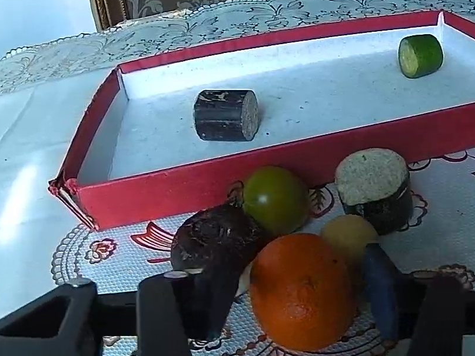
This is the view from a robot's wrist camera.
Would it be correct to say the cut dark cylinder seen at (228, 113) sits farther from the lens than the orange seen at (299, 283)?
A. yes B. no
A.

Which direction should the cut dark cylinder seen at (228, 113) be pushed, toward the camera or away from the camera, so it ends up the same distance from the lens as the orange seen at (299, 283)?
A. toward the camera B. away from the camera
A.

